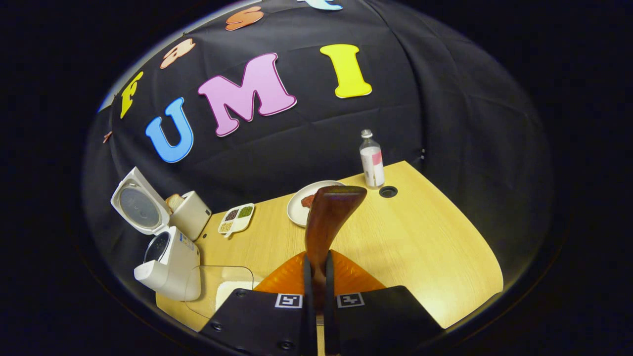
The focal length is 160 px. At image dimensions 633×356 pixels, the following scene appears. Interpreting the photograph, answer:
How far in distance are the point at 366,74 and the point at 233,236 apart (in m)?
0.828

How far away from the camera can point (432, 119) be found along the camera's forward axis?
526mm

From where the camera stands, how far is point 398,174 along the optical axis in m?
0.455

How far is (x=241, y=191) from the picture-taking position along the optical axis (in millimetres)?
674

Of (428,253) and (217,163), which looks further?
(217,163)

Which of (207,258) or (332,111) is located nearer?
(207,258)

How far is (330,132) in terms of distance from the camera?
0.582m

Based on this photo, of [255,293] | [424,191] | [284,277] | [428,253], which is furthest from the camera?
[424,191]

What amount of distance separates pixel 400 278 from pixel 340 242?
159 millimetres

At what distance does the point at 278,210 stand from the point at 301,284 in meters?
0.443

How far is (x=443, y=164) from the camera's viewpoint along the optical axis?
57.6cm

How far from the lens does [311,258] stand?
11.1 centimetres

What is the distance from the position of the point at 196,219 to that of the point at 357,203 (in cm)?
71.8

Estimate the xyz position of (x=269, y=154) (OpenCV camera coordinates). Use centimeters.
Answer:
(-19.2, -11.9, 59.9)

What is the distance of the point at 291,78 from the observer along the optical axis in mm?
454

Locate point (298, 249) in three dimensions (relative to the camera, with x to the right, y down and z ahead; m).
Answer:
(-0.045, 0.182, 0.338)

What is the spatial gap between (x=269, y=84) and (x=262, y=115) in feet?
0.452

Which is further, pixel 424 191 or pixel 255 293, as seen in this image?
pixel 424 191

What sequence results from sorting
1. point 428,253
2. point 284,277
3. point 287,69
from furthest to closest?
1. point 287,69
2. point 428,253
3. point 284,277

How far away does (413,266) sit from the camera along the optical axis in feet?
0.674

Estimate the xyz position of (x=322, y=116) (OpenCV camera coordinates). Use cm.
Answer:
(1.4, -26.7, 54.5)

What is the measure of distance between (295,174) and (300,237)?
348mm

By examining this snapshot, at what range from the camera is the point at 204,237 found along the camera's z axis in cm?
48.6
